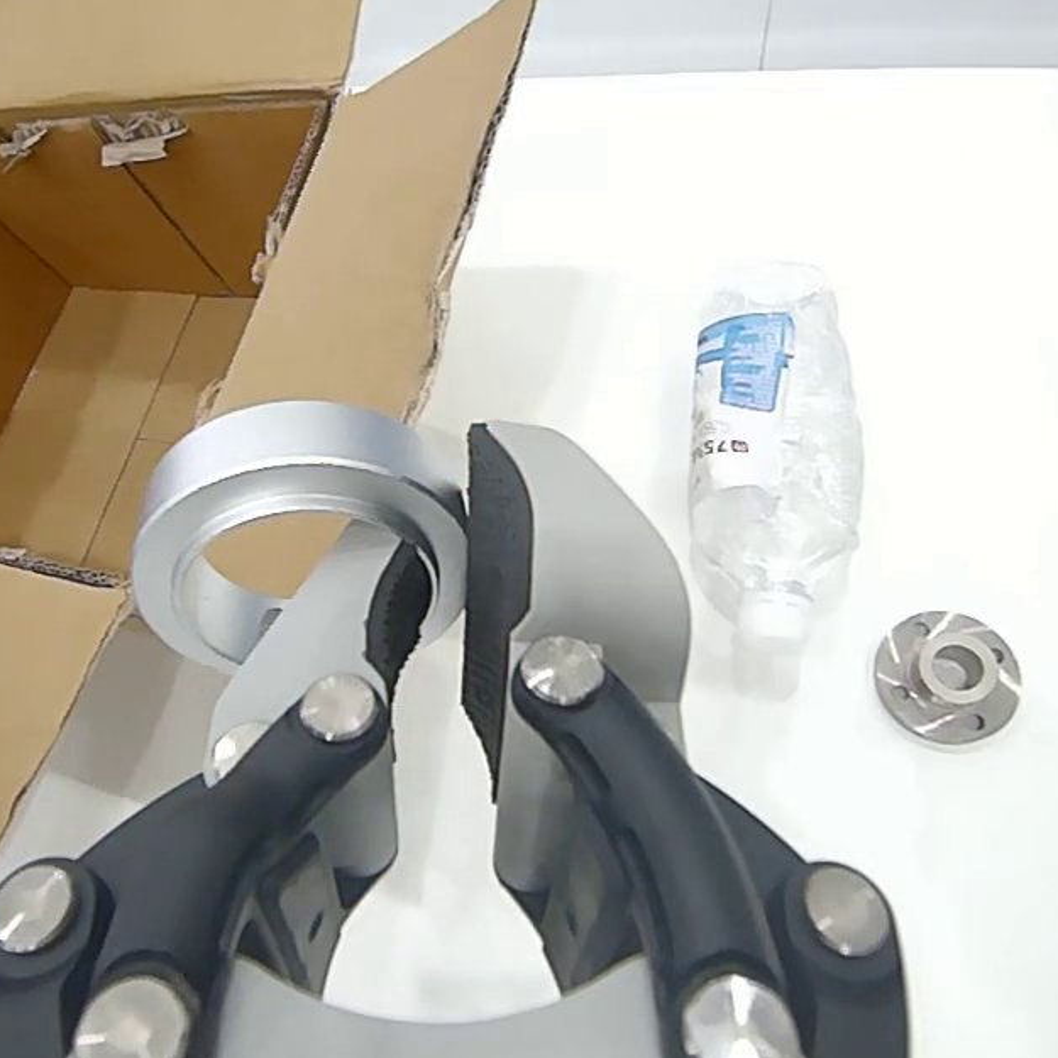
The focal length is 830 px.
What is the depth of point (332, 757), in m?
0.081
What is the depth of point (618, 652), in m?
0.092
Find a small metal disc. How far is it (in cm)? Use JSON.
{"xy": [942, 681], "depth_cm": 35.0}
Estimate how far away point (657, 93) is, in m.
0.533
